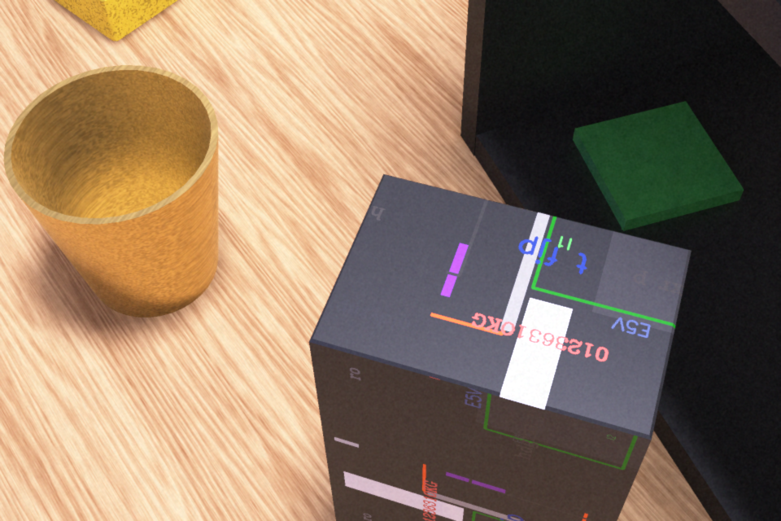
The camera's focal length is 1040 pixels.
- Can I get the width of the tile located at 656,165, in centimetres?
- 6.3 cm
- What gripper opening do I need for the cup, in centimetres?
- 8.6 cm
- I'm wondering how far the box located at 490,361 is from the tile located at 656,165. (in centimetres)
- 26.9 cm
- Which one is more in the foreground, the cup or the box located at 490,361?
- the box
